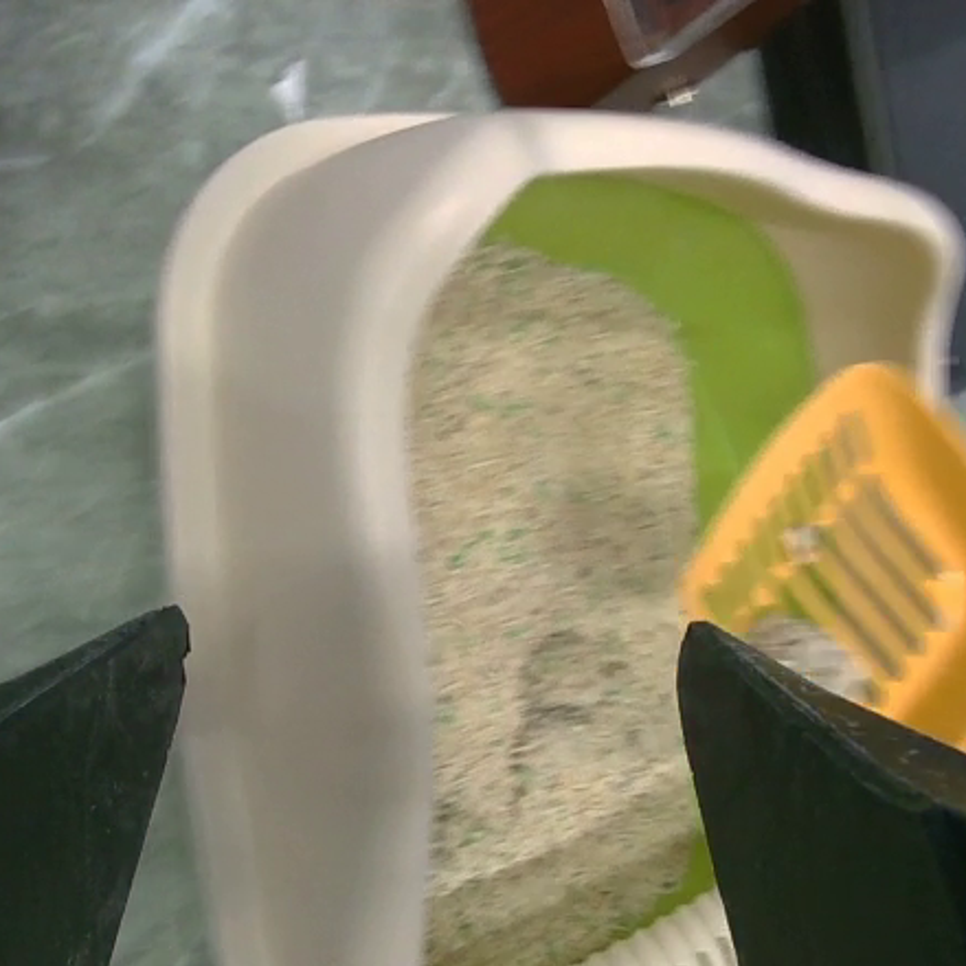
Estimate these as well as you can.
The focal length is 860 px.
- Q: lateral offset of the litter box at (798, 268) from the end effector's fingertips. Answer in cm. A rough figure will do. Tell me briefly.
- About 14 centimeters to the right.
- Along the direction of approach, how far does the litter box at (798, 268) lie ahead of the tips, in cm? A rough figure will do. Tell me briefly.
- It's 23 centimeters.
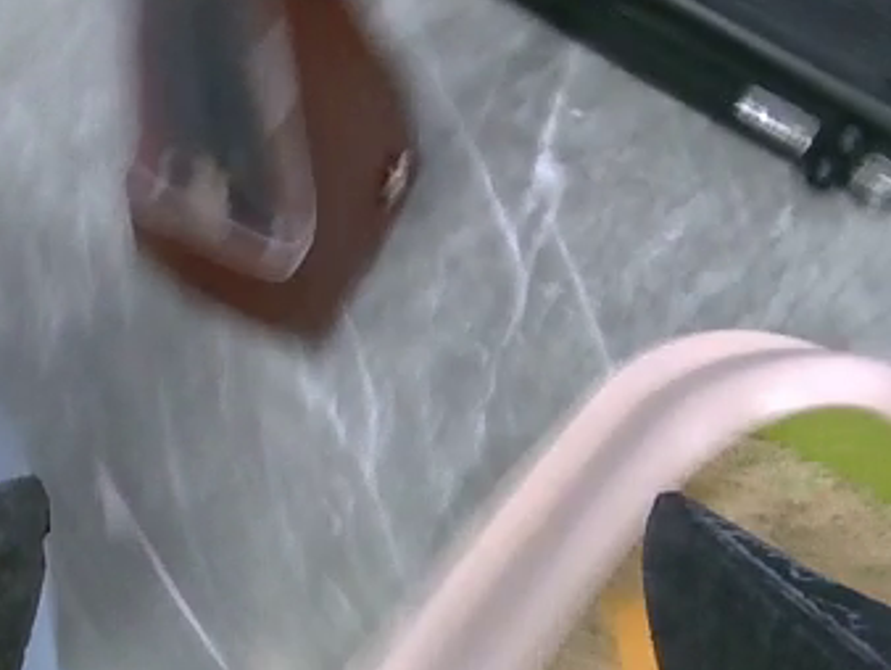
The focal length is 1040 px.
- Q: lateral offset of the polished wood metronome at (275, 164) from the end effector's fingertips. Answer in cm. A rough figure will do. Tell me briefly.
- About 3 centimeters to the left.
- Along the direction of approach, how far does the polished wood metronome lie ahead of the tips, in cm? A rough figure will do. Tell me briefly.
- It's 20 centimeters.
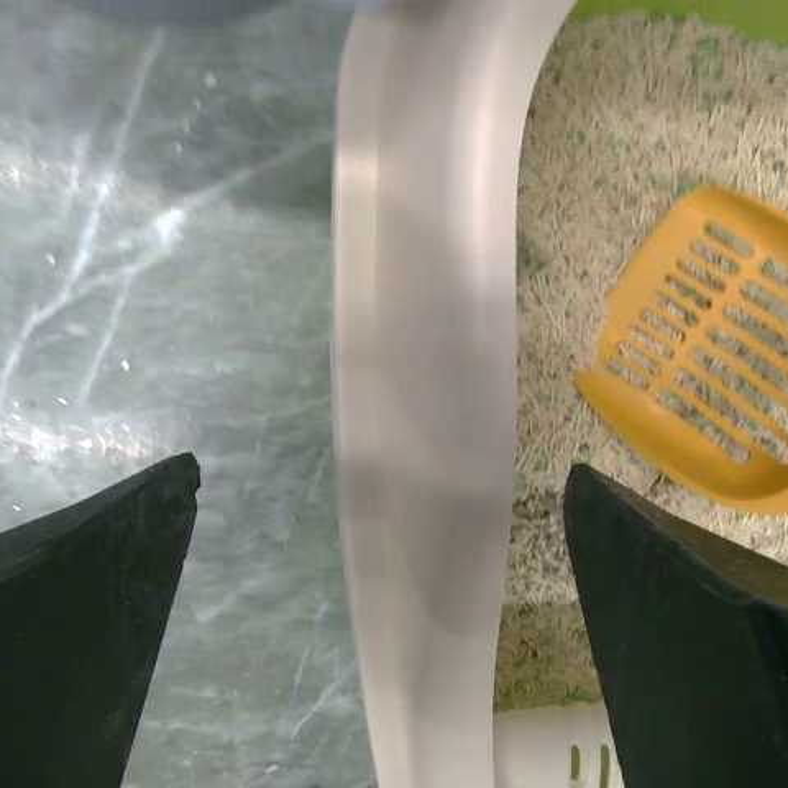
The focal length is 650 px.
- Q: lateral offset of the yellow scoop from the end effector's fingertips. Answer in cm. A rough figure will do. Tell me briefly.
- About 14 centimeters to the right.
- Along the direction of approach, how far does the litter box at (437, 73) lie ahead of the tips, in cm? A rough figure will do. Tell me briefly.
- It's 7 centimeters.
